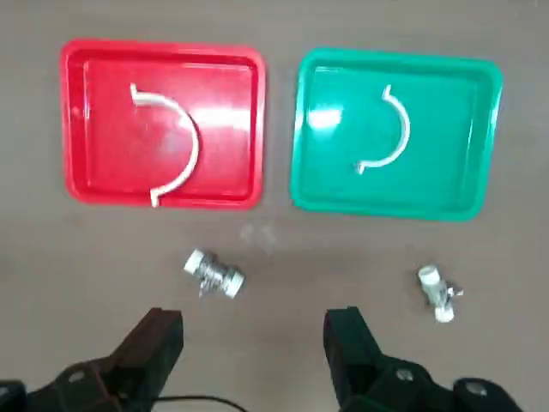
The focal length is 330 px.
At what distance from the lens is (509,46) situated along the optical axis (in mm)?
550

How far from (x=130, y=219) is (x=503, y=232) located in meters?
0.675

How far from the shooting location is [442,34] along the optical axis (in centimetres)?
54.6

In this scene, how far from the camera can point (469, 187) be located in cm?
57.4

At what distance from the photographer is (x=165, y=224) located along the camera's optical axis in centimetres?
59.5

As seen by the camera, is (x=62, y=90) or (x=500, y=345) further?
(x=500, y=345)

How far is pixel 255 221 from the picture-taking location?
1.952 ft

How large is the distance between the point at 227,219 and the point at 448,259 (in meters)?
0.410

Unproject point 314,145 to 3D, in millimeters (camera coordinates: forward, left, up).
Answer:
(575, -64, 111)

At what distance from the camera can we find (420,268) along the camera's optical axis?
609 mm

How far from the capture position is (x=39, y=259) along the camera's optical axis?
60.4 centimetres

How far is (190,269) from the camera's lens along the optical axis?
581mm

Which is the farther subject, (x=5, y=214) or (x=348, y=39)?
(x=5, y=214)

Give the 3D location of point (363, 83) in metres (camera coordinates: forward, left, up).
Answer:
(0.559, -0.146, 0.213)

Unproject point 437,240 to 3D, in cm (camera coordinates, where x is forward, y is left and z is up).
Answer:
(60.1, -29.3, -5.7)

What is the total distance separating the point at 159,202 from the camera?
1.877ft

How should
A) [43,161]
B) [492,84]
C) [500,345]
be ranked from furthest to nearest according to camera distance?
[500,345], [43,161], [492,84]

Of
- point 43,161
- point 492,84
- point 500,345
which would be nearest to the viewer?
point 492,84

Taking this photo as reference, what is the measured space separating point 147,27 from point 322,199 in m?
0.410

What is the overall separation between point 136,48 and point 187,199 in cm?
25.5

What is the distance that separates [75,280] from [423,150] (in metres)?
0.673

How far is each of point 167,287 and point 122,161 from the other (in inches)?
9.45

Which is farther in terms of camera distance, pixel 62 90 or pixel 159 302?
pixel 159 302
